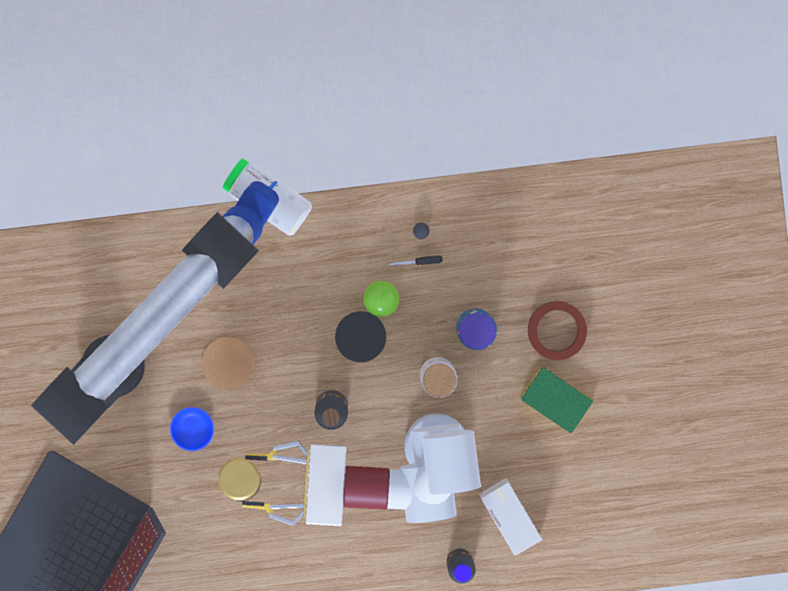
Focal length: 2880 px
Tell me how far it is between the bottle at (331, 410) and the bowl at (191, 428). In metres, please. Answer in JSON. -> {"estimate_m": 0.35}
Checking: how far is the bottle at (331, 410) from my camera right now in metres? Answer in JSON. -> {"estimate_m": 5.05}
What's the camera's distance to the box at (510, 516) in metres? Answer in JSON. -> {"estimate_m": 5.23}
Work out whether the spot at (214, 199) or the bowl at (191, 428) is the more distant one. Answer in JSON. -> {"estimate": "spot at (214, 199)"}
